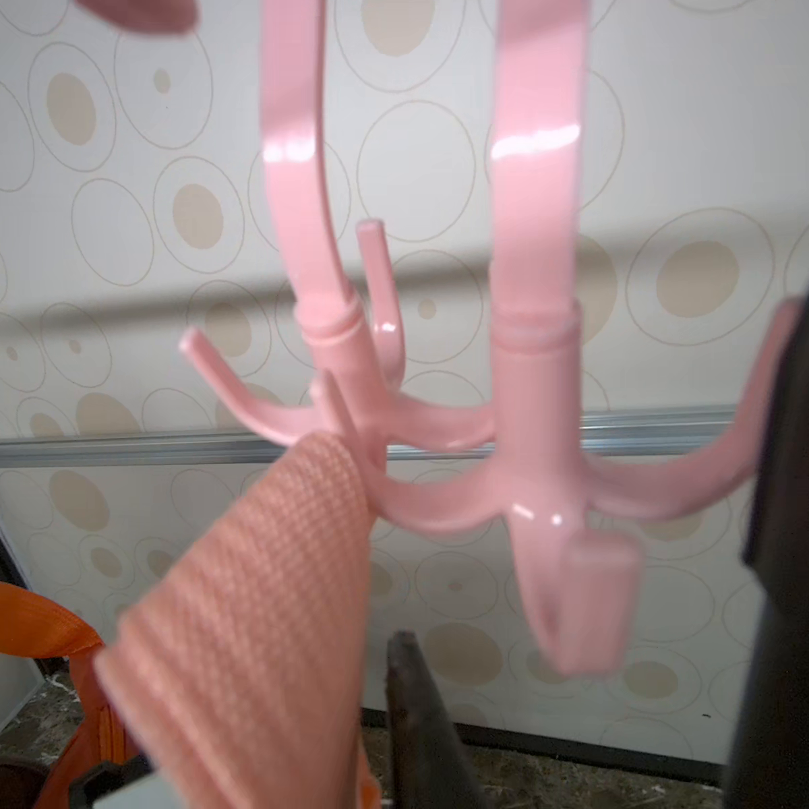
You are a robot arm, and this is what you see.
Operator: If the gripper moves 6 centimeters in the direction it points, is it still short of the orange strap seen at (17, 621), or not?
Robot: Yep
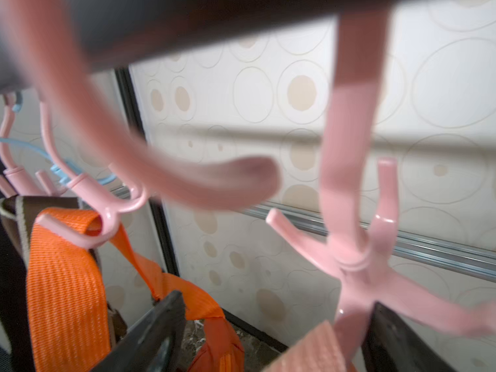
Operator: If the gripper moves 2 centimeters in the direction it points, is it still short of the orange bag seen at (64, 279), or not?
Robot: Yep
